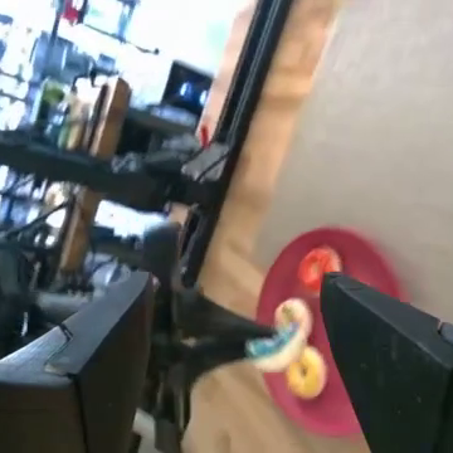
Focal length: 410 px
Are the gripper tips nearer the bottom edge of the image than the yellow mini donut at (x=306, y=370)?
No.
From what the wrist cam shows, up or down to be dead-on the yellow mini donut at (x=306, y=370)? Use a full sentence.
To line up on the yellow mini donut at (x=306, y=370), the camera view shows the gripper should go down.
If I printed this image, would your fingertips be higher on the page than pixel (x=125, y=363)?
Yes.
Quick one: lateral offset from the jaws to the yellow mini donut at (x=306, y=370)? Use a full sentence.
In the left-right direction, the yellow mini donut at (x=306, y=370) is displaced from the claw by 9.1 centimeters right.
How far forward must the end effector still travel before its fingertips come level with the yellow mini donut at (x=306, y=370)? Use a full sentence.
The gripper's remaining advance to be level with the yellow mini donut at (x=306, y=370) is 23.6 centimeters.
